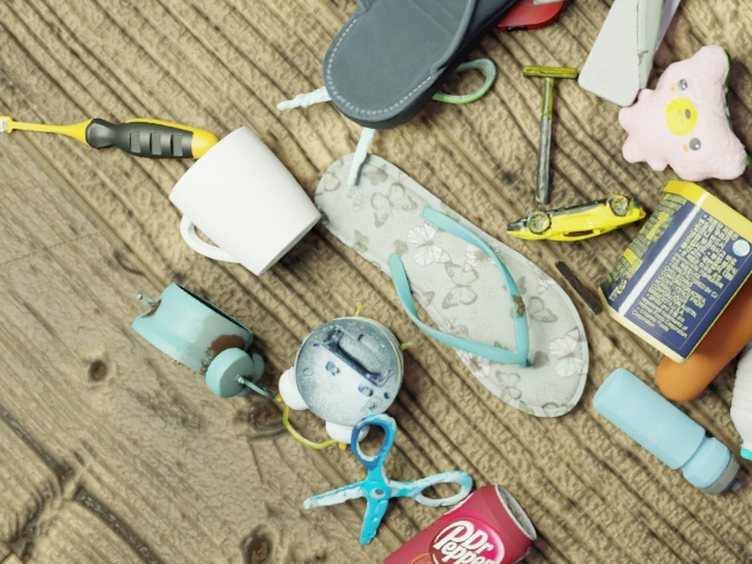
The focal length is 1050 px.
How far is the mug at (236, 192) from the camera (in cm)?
80.7
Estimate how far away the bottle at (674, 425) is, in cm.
81.3
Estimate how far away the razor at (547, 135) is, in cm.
81.1
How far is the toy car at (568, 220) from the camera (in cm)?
80.1
